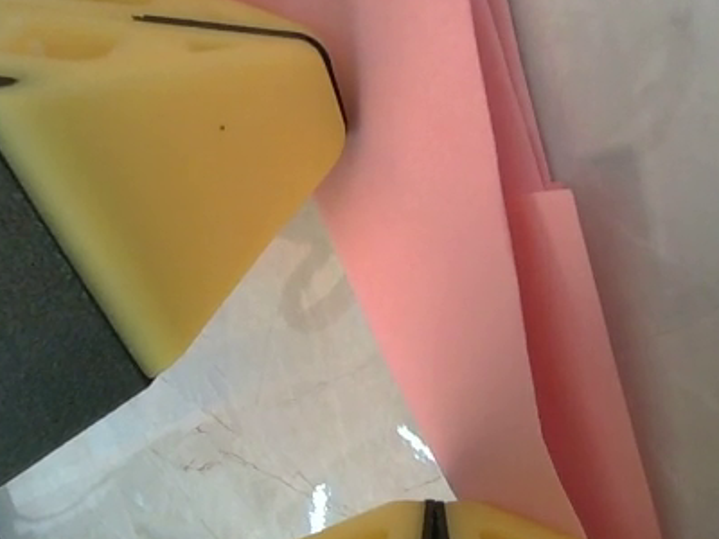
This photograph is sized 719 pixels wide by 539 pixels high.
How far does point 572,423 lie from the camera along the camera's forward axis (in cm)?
7.9

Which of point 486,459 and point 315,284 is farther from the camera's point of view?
point 315,284

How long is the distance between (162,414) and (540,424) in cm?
12.0

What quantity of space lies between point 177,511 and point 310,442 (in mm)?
79

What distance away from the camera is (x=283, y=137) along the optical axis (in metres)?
0.084

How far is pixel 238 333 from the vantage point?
0.138 metres

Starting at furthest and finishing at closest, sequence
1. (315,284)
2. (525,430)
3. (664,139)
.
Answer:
(315,284)
(525,430)
(664,139)

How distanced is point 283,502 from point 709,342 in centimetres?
9.9

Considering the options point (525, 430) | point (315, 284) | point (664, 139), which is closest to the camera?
point (664, 139)

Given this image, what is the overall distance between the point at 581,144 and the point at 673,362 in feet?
0.079

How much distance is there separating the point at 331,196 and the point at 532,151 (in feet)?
0.118

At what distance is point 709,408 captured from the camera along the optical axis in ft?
0.220

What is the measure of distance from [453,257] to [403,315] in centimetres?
1.4

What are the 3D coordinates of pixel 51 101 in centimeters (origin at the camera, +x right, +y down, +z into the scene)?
(-2.7, -1.5, 6.5)

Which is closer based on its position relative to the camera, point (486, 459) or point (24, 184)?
point (24, 184)

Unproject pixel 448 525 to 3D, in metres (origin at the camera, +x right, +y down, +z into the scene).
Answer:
(0.010, 0.029, 0.080)

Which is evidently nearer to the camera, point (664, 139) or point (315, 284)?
point (664, 139)

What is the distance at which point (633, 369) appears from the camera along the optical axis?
0.238 feet

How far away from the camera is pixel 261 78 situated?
80 millimetres

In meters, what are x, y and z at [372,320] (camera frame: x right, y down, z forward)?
(0.002, 0.007, 0.103)

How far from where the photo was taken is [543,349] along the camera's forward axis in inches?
3.14

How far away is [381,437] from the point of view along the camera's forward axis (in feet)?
0.364

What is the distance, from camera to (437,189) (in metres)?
0.086
